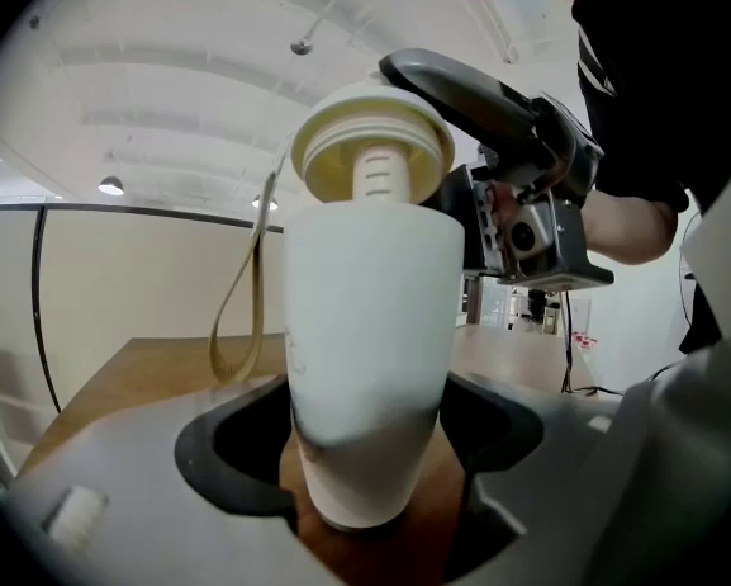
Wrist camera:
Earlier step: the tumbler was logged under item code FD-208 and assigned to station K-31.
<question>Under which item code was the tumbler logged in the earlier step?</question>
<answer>The tumbler was logged under item code FD-208.</answer>
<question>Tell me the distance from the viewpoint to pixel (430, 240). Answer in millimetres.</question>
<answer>52 mm.</answer>
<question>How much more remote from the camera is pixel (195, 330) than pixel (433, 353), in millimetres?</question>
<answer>284 mm.</answer>
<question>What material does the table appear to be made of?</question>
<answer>Wood, by its appearance.</answer>
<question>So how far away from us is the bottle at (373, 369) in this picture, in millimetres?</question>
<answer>55 mm.</answer>
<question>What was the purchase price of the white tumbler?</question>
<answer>The photo cannot show that.</answer>
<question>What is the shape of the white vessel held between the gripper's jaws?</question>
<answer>It is roughly cylindrical and tapers toward its base.</answer>
